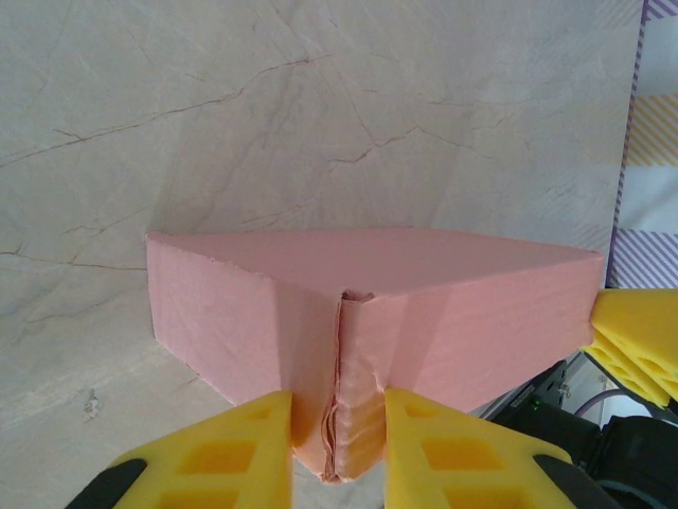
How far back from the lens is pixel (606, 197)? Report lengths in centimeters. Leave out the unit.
48.8
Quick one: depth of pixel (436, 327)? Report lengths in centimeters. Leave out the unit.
9.9
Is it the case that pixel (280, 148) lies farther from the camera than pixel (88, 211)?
Yes
